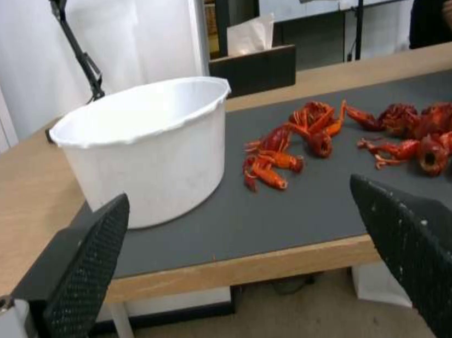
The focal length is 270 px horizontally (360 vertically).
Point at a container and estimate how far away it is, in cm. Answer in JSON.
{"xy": [147, 141], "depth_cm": 28.4}
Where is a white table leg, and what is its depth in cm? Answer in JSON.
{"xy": [120, 315], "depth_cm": 107.9}
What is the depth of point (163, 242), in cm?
30.4
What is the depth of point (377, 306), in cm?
113.3
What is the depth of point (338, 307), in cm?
114.5
